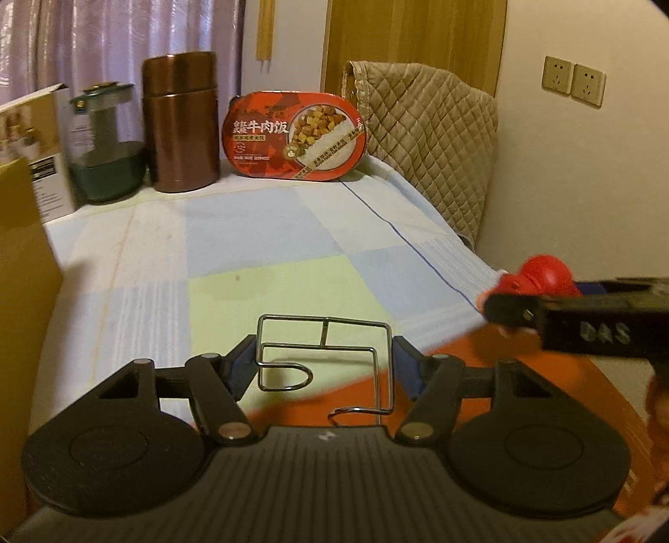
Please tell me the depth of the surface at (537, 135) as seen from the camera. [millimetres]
The depth is 597 millimetres.
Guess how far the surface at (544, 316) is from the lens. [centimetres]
The surface at (544, 316) sits about 11.6 centimetres away.
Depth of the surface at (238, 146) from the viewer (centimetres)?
That's 42.2 centimetres.
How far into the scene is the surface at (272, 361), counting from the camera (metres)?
It's roughly 0.196 metres from the lens.
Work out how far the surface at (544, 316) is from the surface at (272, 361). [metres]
Close to 0.161 metres.
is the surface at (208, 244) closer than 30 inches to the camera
yes
